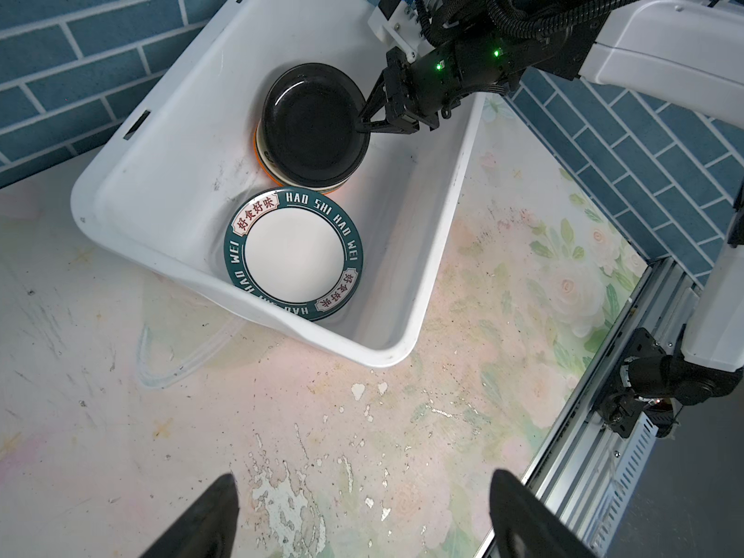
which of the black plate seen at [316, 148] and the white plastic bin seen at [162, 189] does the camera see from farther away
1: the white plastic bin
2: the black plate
2

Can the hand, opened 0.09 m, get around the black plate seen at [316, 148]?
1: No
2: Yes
1

